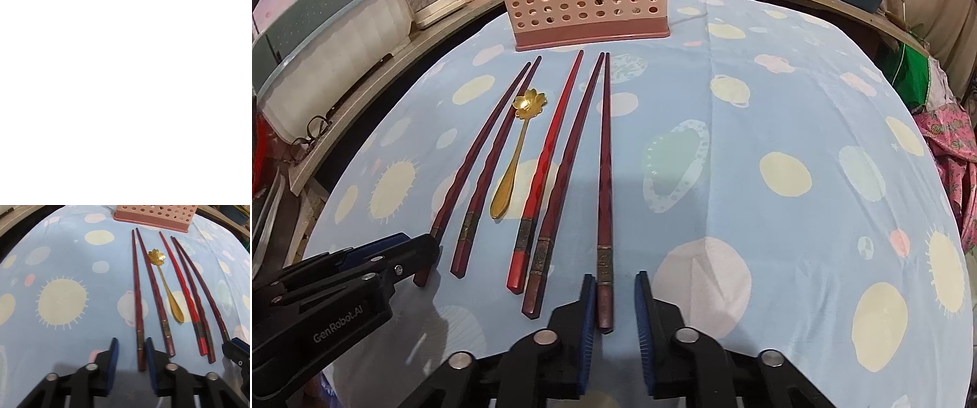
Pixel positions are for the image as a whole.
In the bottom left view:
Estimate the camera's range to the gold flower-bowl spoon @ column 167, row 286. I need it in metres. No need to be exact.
Roughly 0.17 meters from the viewpoint.
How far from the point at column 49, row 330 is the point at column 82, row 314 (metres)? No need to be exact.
approx 0.04 meters
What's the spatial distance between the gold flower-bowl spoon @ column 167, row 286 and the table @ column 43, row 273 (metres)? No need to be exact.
That's roughly 0.17 meters.
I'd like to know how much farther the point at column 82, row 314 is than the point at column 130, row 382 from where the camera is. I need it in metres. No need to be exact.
0.03 meters more distance.
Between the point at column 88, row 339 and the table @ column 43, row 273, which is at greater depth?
The table @ column 43, row 273 lies farther out.
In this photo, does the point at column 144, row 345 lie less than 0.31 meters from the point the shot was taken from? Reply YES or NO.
YES
